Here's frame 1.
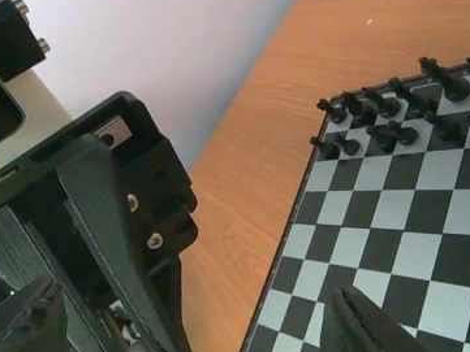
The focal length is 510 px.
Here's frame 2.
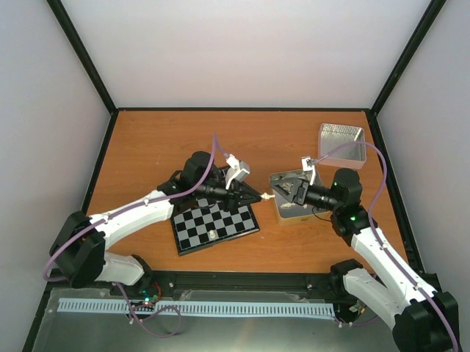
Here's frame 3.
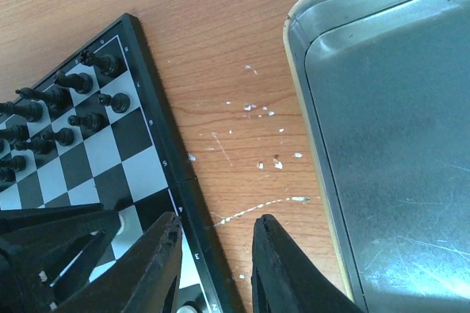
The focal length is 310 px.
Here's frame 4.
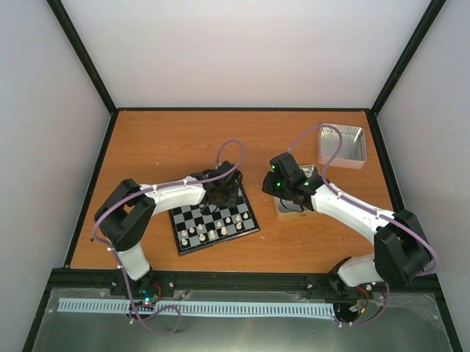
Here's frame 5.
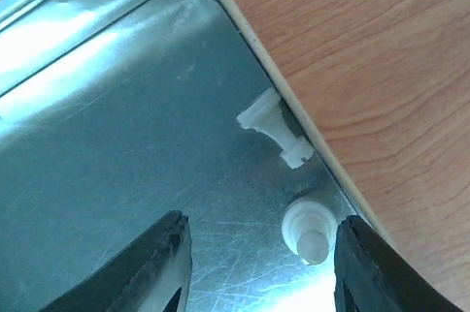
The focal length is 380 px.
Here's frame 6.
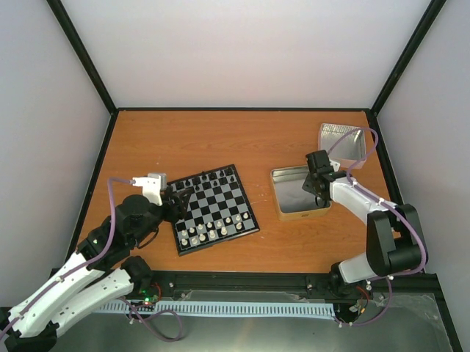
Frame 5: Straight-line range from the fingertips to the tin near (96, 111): 4 inches.
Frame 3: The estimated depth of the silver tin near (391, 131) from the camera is 7 inches.
